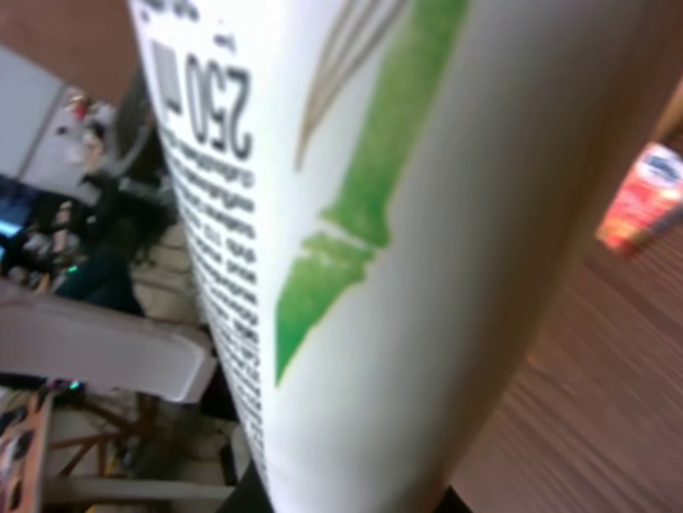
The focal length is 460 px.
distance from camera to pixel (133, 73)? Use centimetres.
Along the camera's viewing axis, pixel (133, 73) is 76.8cm out.

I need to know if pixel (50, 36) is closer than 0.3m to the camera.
nope

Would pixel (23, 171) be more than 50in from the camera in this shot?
yep

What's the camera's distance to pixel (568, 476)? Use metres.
Pixel (568, 476) sits 0.328m from the camera.

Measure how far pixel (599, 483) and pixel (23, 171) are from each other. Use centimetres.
Going straight from pixel (599, 483) to pixel (23, 171) covers 344.8cm.

